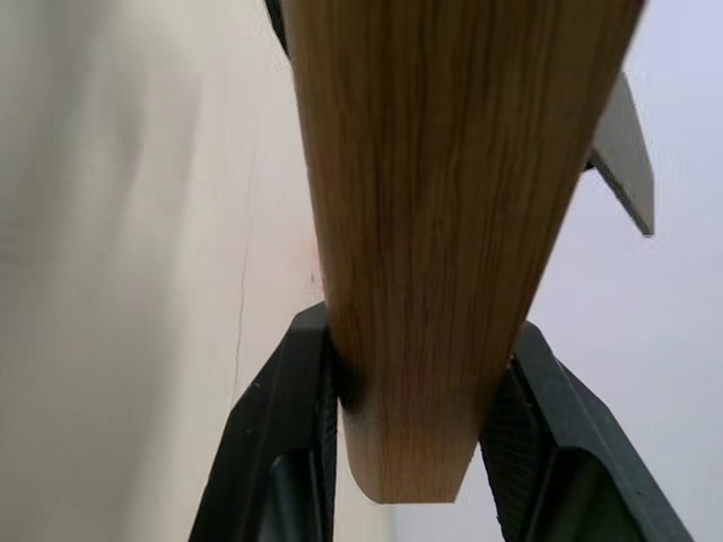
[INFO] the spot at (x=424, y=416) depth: 3.0 in
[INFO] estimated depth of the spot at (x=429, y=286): 2.3 in
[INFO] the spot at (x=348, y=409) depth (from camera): 3.3 in
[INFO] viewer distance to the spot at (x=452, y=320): 2.4 in
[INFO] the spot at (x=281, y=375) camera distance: 2.7 in
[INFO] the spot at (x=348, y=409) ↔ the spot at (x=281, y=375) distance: 0.9 in
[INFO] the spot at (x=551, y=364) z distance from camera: 2.7 in
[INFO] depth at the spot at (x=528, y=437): 2.5 in
